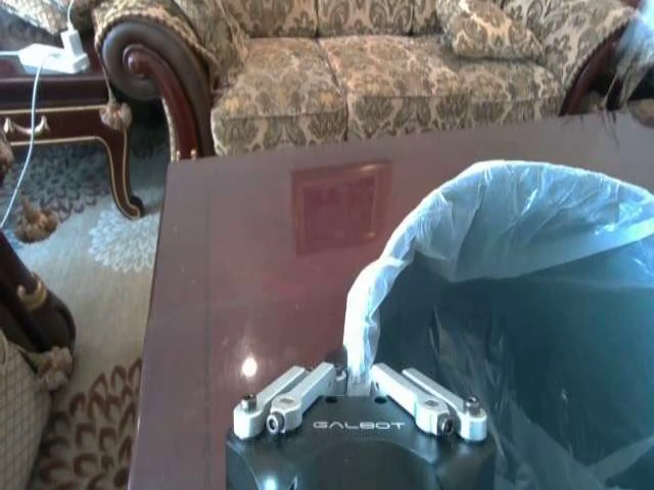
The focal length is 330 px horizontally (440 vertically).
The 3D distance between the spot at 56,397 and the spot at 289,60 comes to 1.27 m.
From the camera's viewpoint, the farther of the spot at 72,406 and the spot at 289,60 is the spot at 289,60.
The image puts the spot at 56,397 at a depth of 1.04 m.
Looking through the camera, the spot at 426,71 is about 1.49 m away.
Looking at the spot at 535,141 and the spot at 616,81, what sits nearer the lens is the spot at 535,141.
